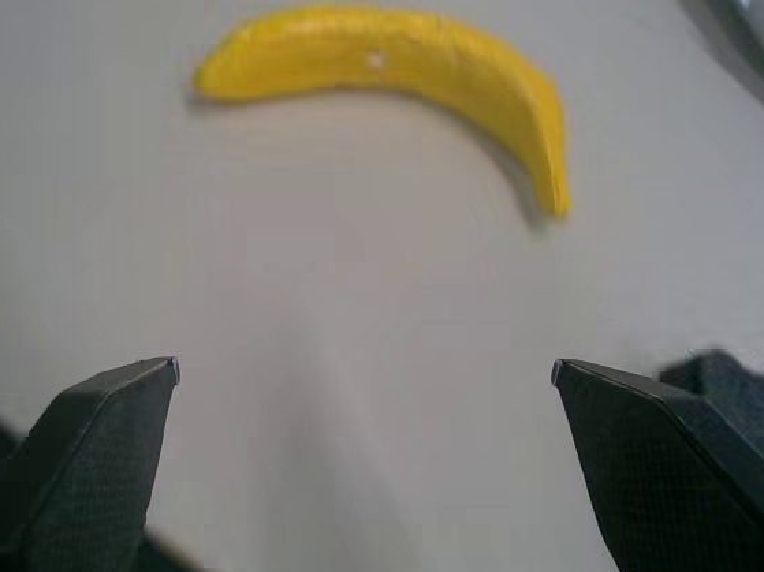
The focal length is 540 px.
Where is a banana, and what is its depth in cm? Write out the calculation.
Position in the image: (403, 62)
Edges: (236, 28), (565, 143)
Size in the image = √((565 - 236)² + (143 - 28)²) = 349 px
True size ≈ 13.5 cm
Depth = focal length · true size / size in the image = 540 · 13.5 / 349 = 20.9 cm
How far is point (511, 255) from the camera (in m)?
0.21
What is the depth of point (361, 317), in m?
0.18
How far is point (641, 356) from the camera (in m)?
0.20
